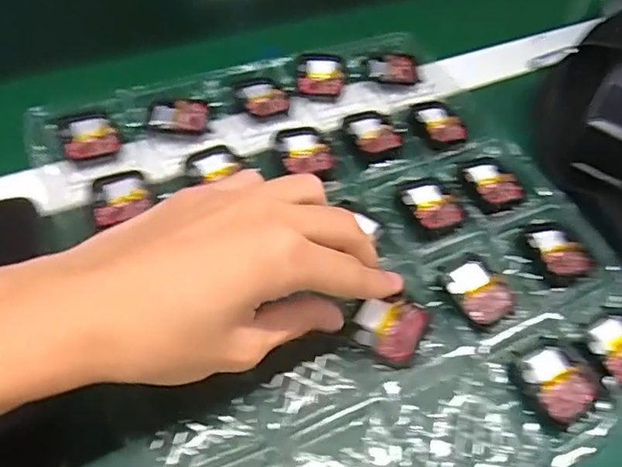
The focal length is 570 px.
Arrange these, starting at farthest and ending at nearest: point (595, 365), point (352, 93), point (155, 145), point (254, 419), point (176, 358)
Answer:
point (352, 93) → point (155, 145) → point (595, 365) → point (254, 419) → point (176, 358)

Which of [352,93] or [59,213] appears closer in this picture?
[59,213]

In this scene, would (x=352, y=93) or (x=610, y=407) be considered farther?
(x=352, y=93)

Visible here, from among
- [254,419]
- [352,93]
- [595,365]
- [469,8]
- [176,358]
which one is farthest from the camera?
[469,8]

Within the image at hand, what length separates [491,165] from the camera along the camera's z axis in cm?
40.9

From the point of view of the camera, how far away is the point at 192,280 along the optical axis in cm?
22.1

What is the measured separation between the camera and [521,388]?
312mm

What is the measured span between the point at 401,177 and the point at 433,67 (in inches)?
5.21

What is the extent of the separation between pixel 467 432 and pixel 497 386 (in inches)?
1.25

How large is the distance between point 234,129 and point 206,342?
0.688 feet

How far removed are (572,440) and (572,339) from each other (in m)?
0.057

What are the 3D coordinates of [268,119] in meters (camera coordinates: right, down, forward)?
(-0.031, -0.082, 0.411)

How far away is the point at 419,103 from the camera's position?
441mm

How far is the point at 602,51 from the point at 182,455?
432mm

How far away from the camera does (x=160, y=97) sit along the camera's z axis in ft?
1.343

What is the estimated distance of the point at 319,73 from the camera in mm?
446

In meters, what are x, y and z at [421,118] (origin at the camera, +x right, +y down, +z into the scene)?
(0.083, -0.086, 0.426)

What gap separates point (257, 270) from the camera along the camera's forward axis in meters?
0.226

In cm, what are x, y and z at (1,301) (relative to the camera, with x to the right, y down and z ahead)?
(-11.2, 2.4, 20.5)

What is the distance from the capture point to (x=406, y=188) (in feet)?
1.264

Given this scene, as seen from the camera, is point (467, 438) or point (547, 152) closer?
point (467, 438)

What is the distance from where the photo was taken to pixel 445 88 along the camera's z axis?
458 mm

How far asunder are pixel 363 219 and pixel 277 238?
141mm
